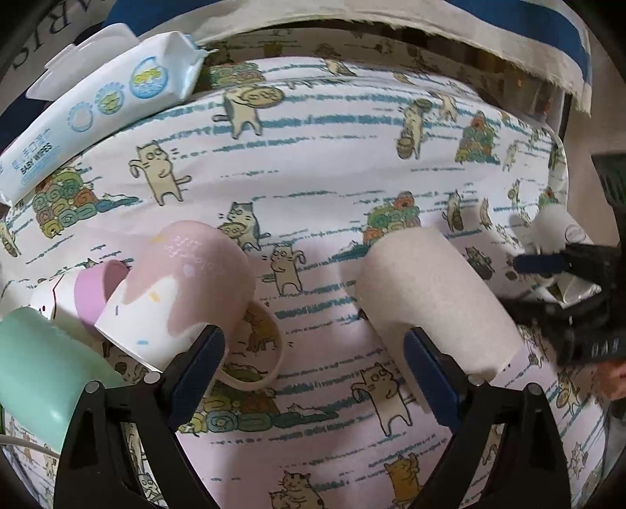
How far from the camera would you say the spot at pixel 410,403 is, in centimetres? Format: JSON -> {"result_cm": 13}
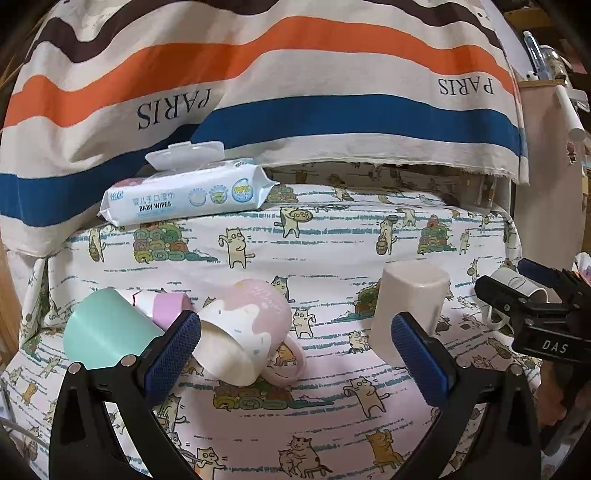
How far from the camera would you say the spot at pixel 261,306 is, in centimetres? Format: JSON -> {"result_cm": 20}
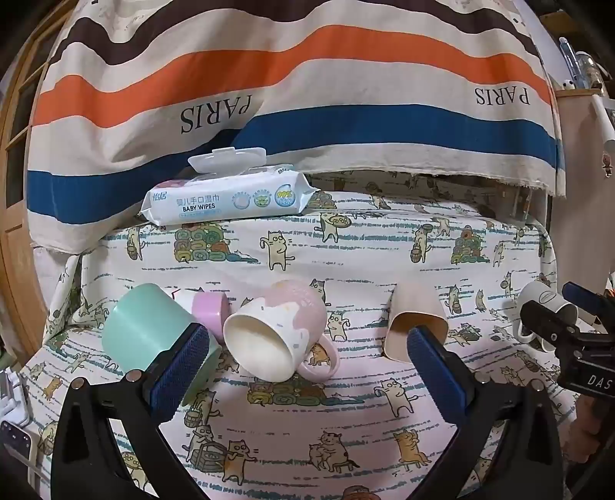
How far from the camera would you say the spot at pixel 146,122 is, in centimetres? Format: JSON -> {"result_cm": 19}
